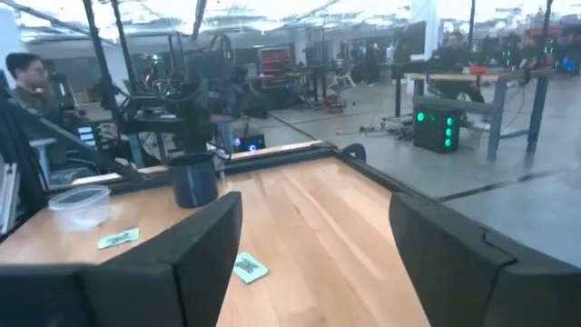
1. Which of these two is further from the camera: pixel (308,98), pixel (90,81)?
Farther: pixel (308,98)
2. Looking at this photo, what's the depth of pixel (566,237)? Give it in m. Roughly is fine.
1.9m from the camera.
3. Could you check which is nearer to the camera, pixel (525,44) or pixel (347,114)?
Going with pixel (525,44).
